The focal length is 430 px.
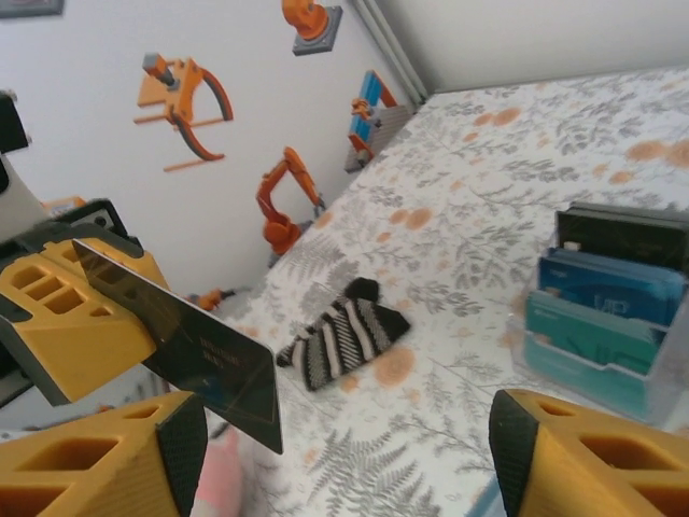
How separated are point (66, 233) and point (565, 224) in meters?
0.324

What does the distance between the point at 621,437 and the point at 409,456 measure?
0.318 meters

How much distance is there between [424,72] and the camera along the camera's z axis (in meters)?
0.872

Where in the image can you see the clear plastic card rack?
[576,372]

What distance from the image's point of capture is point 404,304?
484 mm

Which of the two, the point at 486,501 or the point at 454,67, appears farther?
the point at 454,67

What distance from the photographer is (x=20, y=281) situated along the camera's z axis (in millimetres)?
155

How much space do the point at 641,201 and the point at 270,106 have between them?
23.22 inches

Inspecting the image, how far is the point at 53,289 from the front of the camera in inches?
6.07

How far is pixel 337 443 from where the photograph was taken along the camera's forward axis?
1.349 ft

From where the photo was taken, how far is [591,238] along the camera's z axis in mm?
311

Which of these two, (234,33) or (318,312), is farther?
(234,33)

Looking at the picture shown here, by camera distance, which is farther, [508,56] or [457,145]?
[508,56]

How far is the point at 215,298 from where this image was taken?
2.595ft

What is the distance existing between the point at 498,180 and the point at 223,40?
497mm

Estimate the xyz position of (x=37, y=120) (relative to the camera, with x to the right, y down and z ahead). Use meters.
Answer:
(-0.440, -0.196, 0.599)

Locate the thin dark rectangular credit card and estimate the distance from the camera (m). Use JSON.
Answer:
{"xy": [210, 355], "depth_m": 0.128}

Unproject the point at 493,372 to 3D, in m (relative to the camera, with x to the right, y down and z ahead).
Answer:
(0.126, 0.098, 0.361)

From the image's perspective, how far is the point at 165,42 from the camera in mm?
650
